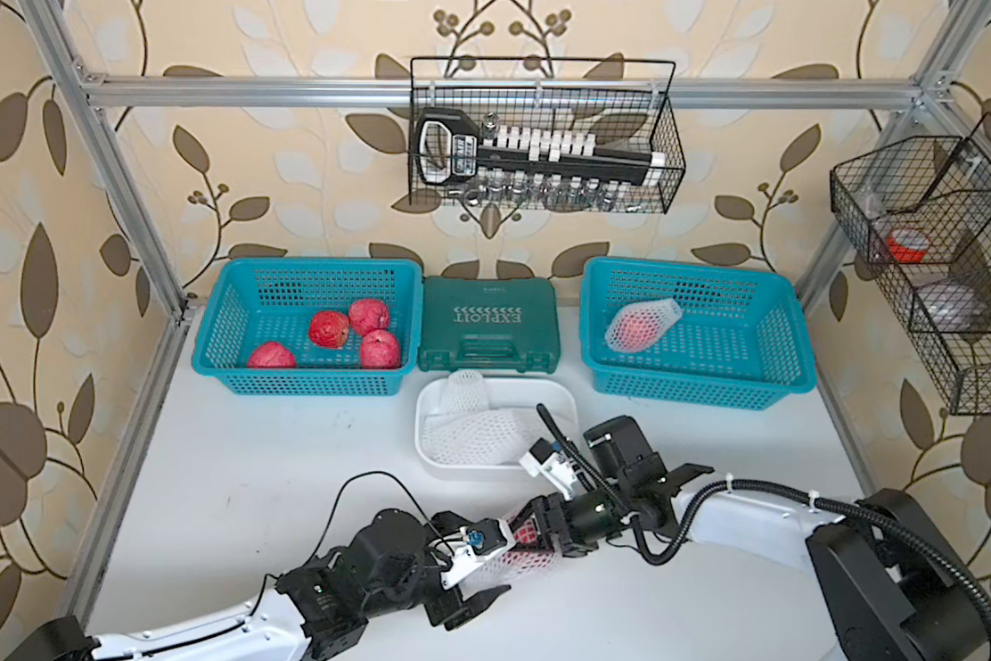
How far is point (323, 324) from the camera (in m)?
1.12
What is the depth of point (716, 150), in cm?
102.2
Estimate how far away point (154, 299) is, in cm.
122.3
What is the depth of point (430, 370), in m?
1.11
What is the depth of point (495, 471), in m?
0.93
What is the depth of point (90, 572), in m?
0.95
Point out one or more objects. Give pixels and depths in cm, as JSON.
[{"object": "green plastic tool case", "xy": [467, 324], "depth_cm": 114.0}, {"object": "red object in wire basket", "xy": [908, 246], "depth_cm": 82.2}, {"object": "black white tool in basket", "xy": [506, 161], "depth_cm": 84.8}]
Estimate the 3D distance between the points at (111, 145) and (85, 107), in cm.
7.4
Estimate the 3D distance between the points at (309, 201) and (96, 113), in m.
0.33
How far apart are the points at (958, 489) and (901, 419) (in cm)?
15.0
